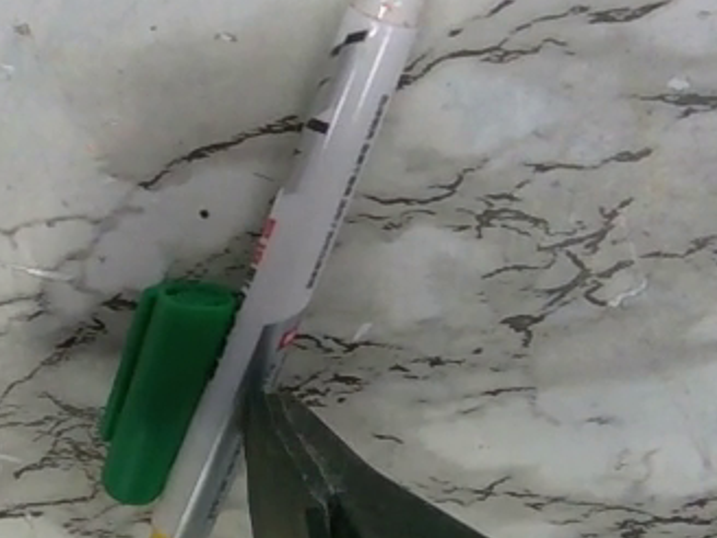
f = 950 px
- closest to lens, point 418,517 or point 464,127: point 418,517
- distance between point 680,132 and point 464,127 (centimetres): 2.9
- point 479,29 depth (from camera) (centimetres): 13.8
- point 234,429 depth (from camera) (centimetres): 15.6
